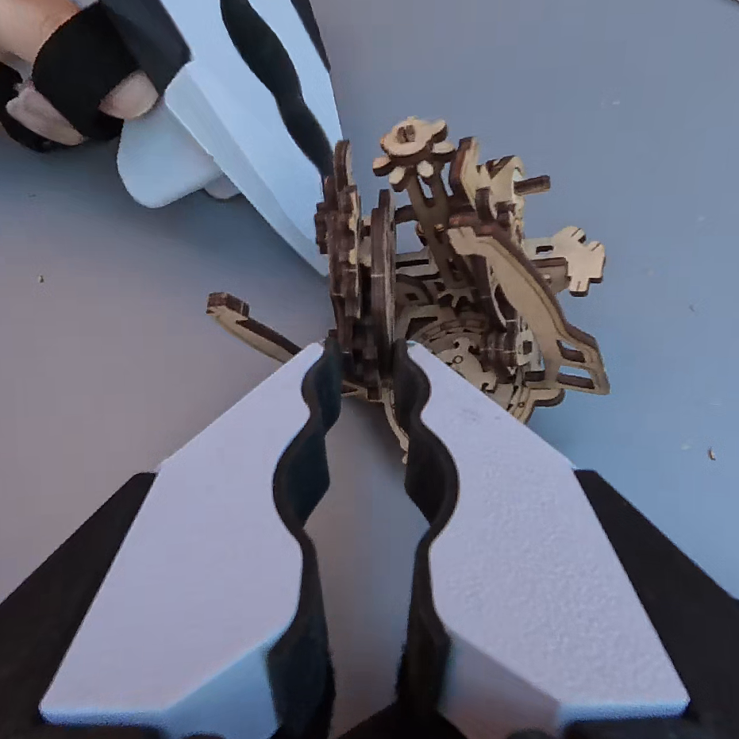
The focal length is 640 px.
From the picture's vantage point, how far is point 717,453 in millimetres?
171

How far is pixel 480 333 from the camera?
151 mm

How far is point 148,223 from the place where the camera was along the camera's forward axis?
0.236 m

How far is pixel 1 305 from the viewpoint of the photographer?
0.228 metres

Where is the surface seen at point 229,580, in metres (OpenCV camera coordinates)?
(-0.017, 0.026, 0.076)

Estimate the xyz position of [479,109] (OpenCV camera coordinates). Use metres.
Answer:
(0.041, -0.095, 0.240)

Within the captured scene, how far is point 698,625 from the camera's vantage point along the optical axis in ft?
0.230

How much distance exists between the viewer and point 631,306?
0.195 meters

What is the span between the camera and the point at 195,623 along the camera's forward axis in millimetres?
71

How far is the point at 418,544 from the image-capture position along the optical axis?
0.170 metres

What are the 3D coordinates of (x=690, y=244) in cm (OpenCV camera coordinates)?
(10.2, -3.9, 20.2)

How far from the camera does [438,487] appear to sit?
0.327 feet
